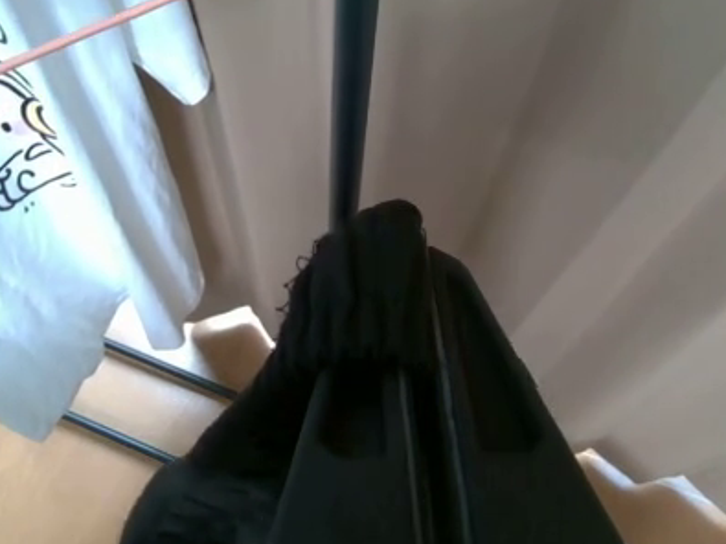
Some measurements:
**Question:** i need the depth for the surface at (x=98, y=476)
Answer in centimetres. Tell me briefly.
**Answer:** The surface at (x=98, y=476) sits 112.6 centimetres from the camera.

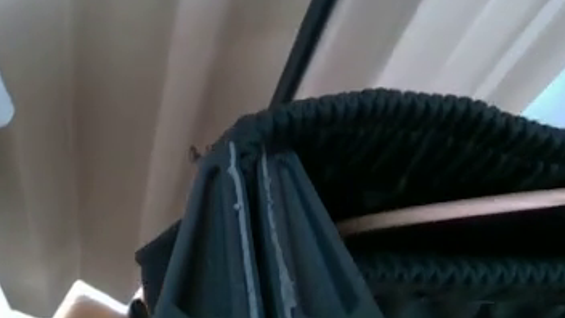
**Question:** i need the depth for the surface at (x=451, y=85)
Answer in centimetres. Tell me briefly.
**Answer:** The surface at (x=451, y=85) sits 111.6 centimetres from the camera.

